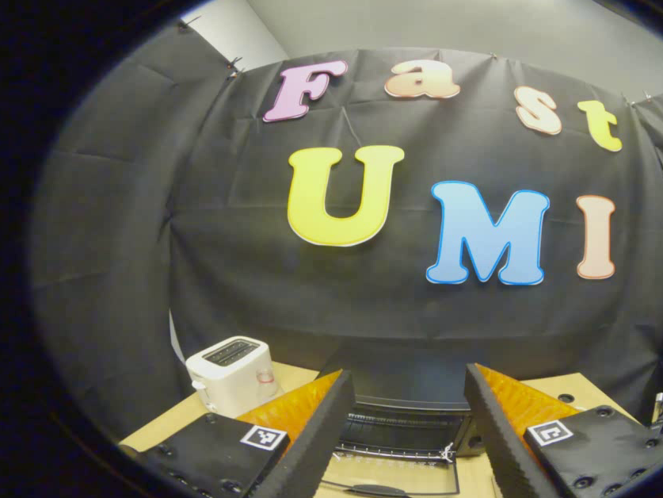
### Camera distance of the white toaster at (231, 371)? Round it. Answer in a sentence.
Judging by eye, the white toaster at (231, 371) is 0.46 metres from the camera.

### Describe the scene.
A two-fingered gripper with orange inner parts and black-and-white markers reaches over a light wooden table. Ahead are a white appliance on the left and a dark one with a glass front in the middle. Behind them hangs a black cloth with large colourful letters on it.

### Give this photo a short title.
Gripper facing a lettered black backdrop

### Estimate the distance between the camera and pixel (288, 369). Round it. Answer in a sentence.
Looking through the camera, pixel (288, 369) is about 0.75 metres away.

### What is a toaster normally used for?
Browning slices of bread

### I need to know which of pixel (443, 105) and pixel (542, 291) is farther from the camera. Answer in a sentence.
Between pixel (443, 105) and pixel (542, 291), the greater distance from the camera belongs to pixel (443, 105).

### How far back is pixel (433, 204) relative to the black electric oven at (402, 412), as seen by the camera? Round it. Answer in a sentence.
With the black electric oven at (402, 412) set to zero depth, pixel (433, 204) sits at 0.33 metres.

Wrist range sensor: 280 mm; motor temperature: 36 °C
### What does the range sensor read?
The wrist range sensor reads 280 mm.

